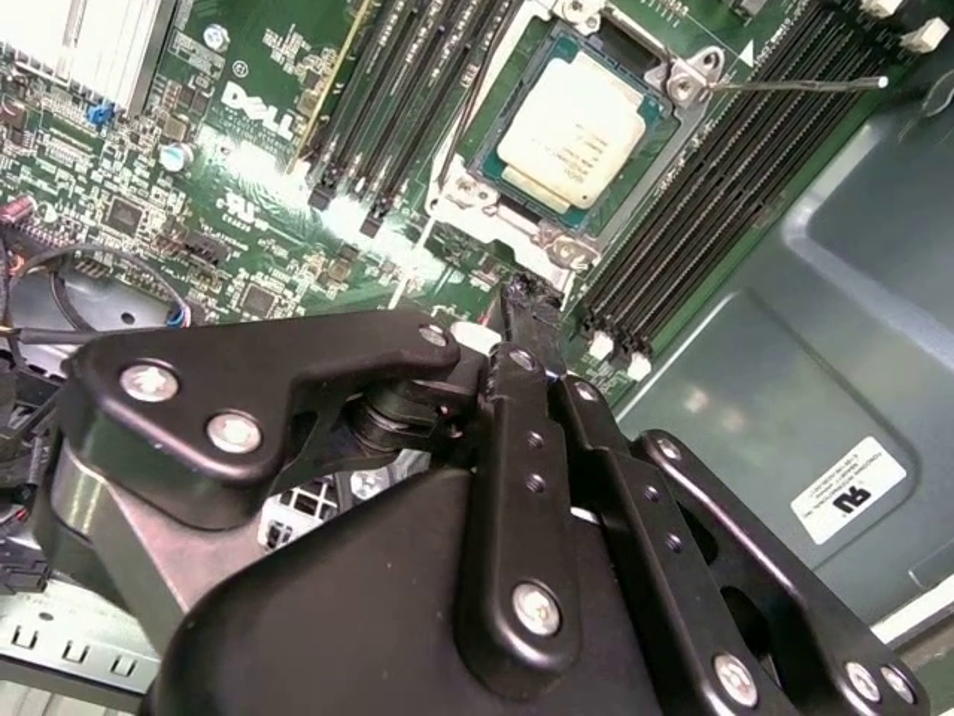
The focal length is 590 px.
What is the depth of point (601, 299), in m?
0.24
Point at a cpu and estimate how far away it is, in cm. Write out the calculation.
Position in the image: (574, 126)
Edges: (540, 183), (612, 75)
Size in the image = √((612 - 540)² + (183 - 75)²) = 130 px
True size ≈ 4.3 cm
Distance = focal length × true size / size in the image = 590 × 4.3 / 130 = 19.5 cm
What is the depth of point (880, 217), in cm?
19.7
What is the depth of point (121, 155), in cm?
21.6
